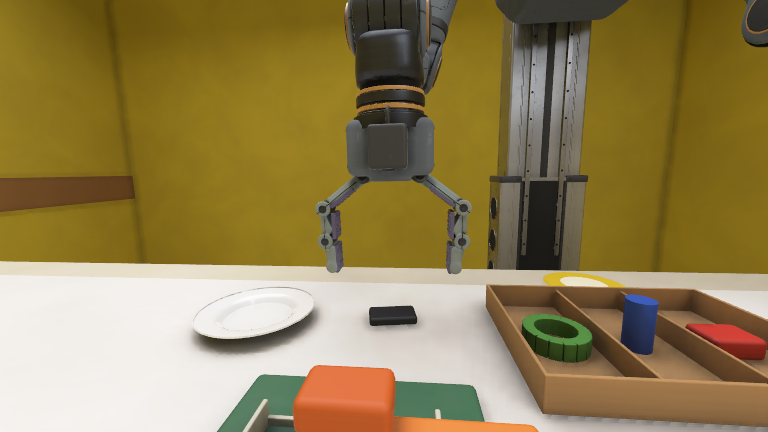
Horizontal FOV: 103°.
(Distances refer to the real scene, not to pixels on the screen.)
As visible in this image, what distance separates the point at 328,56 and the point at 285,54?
26.0 centimetres

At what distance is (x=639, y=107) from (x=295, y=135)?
6.407 feet

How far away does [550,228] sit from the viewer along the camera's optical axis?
0.752 metres

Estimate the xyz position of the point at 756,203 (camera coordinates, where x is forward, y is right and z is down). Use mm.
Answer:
(1266, 1540, -52)

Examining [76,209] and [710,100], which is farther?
[76,209]

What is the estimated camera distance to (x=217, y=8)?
1.807m

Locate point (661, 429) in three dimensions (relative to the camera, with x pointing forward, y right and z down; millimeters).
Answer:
(187, 170, 130)

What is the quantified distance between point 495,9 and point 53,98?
2.373 m

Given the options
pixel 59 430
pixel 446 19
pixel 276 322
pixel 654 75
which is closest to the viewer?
pixel 59 430

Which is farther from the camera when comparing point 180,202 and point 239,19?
point 180,202

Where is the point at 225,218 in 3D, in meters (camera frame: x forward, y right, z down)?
(1.996, -1.033, 0.016)

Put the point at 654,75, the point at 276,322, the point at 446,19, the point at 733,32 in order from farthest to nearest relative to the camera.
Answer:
the point at 654,75
the point at 733,32
the point at 446,19
the point at 276,322

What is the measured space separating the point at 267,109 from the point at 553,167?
167.7cm

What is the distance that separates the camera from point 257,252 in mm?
2010

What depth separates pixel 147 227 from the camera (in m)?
2.057

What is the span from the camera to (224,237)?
201.6cm

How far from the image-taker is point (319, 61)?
5.897ft

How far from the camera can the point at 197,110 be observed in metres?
1.908

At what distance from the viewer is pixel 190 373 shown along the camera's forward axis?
0.805 feet

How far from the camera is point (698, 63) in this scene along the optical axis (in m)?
1.523

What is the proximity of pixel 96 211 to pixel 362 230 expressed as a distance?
1559 millimetres

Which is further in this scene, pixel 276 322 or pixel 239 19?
pixel 239 19

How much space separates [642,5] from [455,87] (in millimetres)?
1026
